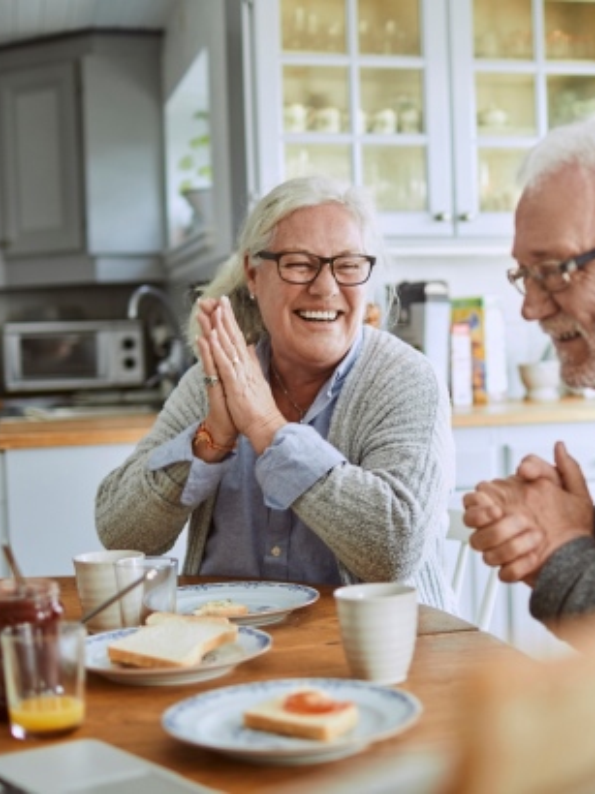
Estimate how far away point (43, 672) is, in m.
1.12
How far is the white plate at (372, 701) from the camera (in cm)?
110.5
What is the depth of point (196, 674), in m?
1.31
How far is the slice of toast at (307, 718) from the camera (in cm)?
106.5
